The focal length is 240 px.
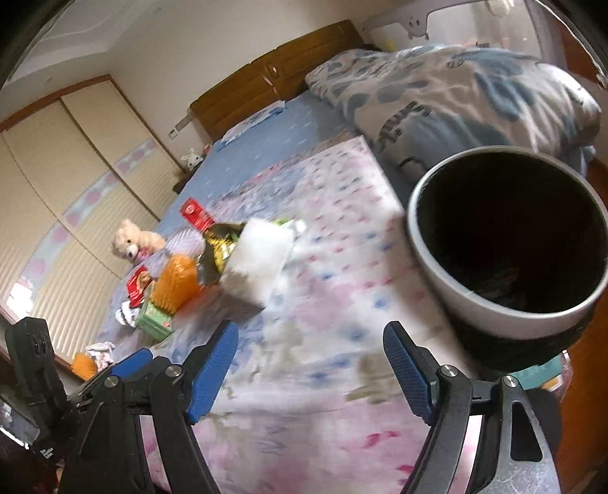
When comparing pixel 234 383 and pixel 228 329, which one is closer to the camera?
pixel 228 329

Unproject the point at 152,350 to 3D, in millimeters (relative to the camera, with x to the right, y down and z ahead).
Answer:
(-229, 151, 277)

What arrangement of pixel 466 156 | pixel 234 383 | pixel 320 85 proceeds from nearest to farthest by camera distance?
1. pixel 234 383
2. pixel 466 156
3. pixel 320 85

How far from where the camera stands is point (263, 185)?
45.2cm

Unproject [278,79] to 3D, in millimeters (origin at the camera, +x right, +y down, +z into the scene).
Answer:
(-245, -1578, 1816)

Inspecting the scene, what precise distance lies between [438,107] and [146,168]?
2.522 meters

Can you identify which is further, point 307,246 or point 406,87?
point 406,87

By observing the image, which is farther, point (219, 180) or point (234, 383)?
point (219, 180)

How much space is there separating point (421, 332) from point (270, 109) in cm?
211.1

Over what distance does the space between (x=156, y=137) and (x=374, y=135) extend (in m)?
2.722

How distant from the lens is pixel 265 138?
118.1 centimetres

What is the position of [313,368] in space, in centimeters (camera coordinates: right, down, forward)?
(0.6, 8.6, 15.3)

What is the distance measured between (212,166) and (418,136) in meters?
1.429

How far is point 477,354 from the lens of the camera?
0.397 ft

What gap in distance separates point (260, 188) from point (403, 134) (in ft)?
0.940

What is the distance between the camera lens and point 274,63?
171.1cm

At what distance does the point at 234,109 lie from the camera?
199.1 centimetres

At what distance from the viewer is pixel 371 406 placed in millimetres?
114

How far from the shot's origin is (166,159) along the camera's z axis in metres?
2.270

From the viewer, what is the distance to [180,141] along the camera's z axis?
2.218 meters

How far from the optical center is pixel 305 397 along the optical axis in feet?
0.459

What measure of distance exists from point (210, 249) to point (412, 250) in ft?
0.676

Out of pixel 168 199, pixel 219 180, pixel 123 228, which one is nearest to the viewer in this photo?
pixel 123 228
